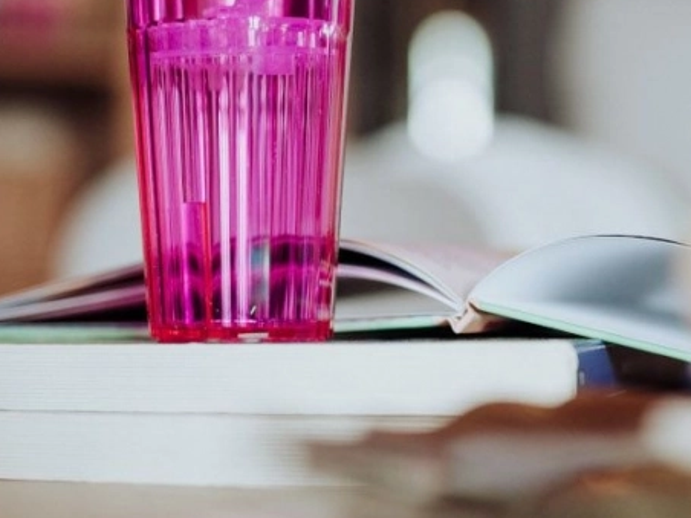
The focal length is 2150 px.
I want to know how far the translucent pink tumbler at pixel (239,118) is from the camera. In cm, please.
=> About 74.6 centimeters.
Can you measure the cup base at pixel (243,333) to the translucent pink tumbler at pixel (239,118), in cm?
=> About 7.5 centimeters.
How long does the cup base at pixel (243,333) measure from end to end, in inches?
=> About 2.4 inches.
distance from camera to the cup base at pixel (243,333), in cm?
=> About 73.6 centimeters.
